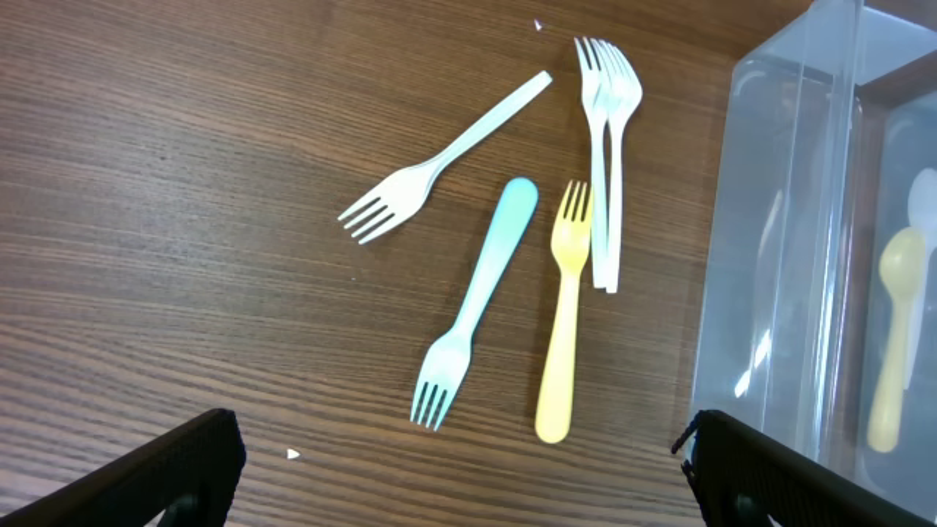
Operator: Before grasping the yellow fork at pixel [574, 217], does the gripper need to go left?
Robot: nope
Operator: Give the straight-line distance between the spoon at pixel [902, 255] and the tool tip.
Robot: around 41.3 cm
Operator: How far past the fingertips, in the pointing direction, is the yellow fork at pixel [574, 217]?
Robot: around 21.6 cm
Operator: how much distance between gripper fingers and the white fork at pixel [391, 202]
Robot: around 20.3 cm
